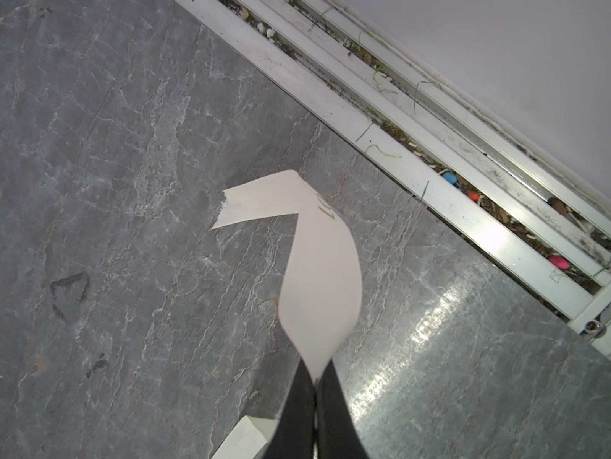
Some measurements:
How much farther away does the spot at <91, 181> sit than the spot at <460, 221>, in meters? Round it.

0.03 metres

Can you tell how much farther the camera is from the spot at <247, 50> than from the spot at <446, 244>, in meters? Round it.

0.03 metres

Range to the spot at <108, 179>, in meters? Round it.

0.21 metres

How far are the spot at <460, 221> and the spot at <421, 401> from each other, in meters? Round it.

0.12 metres

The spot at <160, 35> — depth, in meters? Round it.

0.19 metres

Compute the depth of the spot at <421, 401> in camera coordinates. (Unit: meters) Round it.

0.19 metres

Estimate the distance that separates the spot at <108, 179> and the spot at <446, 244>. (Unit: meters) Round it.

0.26 metres

